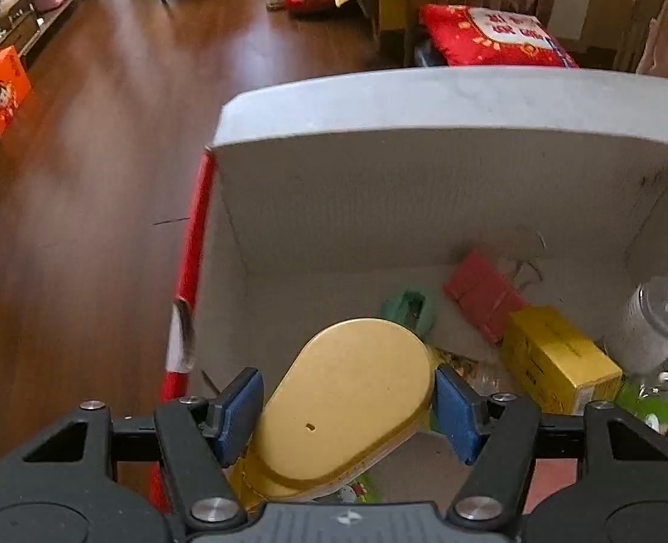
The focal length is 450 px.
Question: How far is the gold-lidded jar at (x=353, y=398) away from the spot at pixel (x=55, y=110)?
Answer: 2.32 m

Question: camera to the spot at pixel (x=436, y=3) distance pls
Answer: 1.43 m

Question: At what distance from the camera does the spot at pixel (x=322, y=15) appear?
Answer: 2.15 m

